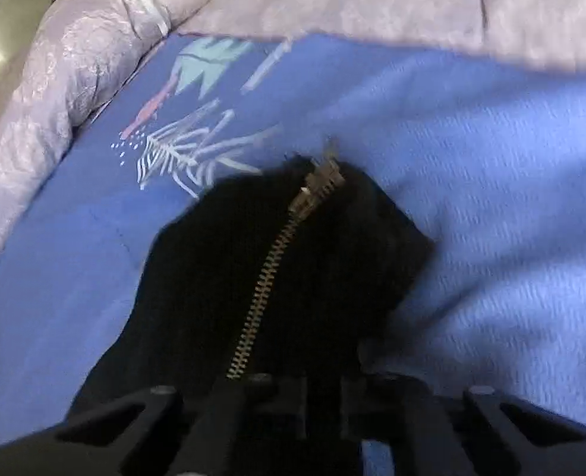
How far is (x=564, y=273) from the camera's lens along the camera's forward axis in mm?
123

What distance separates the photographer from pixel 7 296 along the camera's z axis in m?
0.429

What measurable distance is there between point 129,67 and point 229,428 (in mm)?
561

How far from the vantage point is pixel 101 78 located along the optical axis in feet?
1.674

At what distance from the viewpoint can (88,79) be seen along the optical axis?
0.501m

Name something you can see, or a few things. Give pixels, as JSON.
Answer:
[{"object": "open metal zipper", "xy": [269, 276]}, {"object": "pants", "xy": [223, 300]}]

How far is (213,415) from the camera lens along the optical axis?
0.256 feet

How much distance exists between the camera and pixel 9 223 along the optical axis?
0.511 metres

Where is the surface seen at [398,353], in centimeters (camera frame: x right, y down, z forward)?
(3.5, 3.9, 14.2)

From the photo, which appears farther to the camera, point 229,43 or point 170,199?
point 229,43

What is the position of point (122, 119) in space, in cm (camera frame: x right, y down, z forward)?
(-19.3, -13.4, 46.3)

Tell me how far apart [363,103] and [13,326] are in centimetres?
38.7

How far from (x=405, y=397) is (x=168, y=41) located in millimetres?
571

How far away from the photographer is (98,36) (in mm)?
488

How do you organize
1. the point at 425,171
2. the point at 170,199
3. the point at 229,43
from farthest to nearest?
the point at 229,43
the point at 170,199
the point at 425,171

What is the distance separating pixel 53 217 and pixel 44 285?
0.107m

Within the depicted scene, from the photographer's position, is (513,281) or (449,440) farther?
(513,281)

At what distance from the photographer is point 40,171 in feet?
1.678
